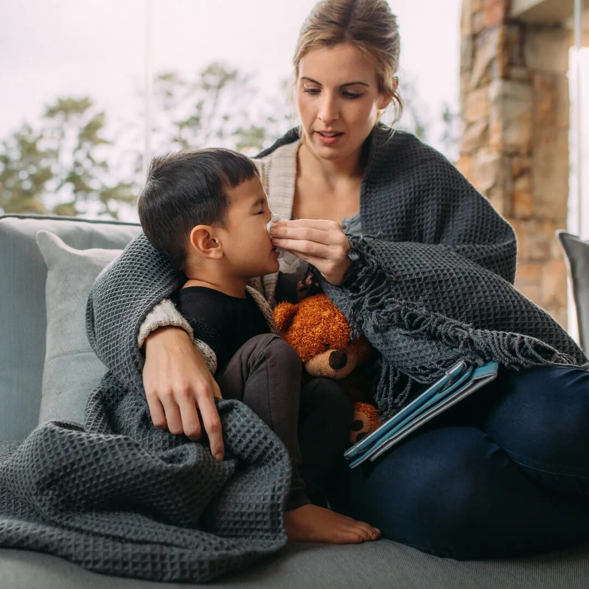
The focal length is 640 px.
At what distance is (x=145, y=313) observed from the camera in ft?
3.49

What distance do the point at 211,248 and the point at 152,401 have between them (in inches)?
12.7

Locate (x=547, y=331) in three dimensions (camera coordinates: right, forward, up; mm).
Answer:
(474, 1207, -70)

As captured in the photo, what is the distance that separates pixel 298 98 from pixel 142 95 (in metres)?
1.78

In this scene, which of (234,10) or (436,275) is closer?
(436,275)

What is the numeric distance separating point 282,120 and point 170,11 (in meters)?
0.72

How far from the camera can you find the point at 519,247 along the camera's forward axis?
347 cm

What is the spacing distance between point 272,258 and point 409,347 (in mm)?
300

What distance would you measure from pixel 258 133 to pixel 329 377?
2.28 metres

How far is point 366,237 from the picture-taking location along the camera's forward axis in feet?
4.06

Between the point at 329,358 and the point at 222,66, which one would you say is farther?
the point at 222,66

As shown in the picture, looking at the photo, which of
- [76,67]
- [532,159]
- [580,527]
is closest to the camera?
[580,527]

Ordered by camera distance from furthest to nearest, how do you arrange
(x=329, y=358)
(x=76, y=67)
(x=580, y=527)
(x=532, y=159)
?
(x=532, y=159) → (x=76, y=67) → (x=329, y=358) → (x=580, y=527)

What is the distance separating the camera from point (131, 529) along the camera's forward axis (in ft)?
2.76

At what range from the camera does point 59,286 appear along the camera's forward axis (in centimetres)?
132

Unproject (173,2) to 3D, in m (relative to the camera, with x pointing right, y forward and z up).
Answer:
(-0.57, 3.02, 1.37)

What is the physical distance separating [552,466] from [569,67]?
326cm

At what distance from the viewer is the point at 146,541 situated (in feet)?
2.72

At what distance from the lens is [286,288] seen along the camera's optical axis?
1.38 meters

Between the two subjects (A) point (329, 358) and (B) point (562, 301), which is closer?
(A) point (329, 358)

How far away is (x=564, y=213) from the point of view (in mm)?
3539

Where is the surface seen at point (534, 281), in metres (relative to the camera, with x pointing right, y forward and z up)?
(1.31, 3.51, 0.07)

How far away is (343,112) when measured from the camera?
1379mm
